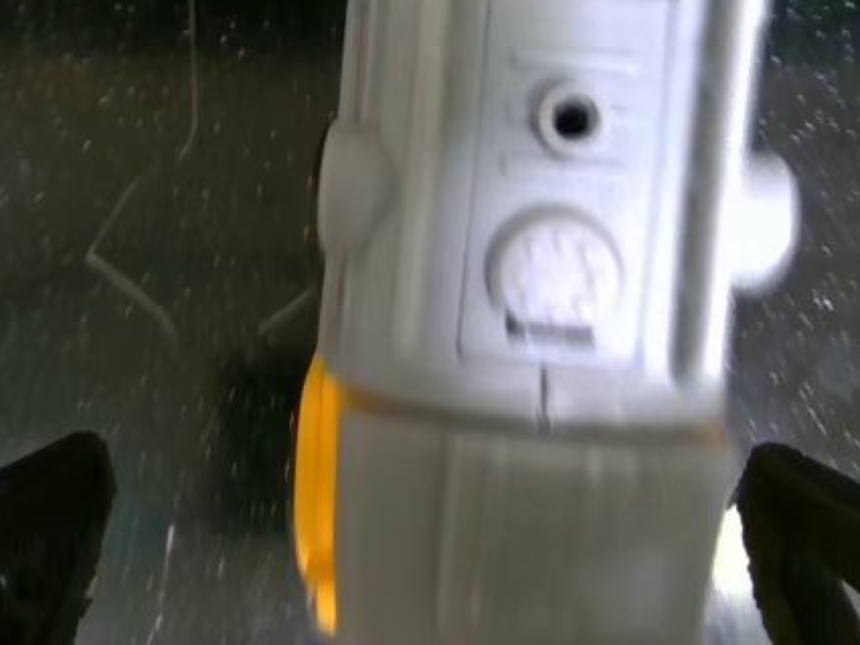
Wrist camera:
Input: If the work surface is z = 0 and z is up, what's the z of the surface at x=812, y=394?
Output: 0.0 cm.
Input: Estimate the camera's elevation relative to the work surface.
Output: 12.9 cm.
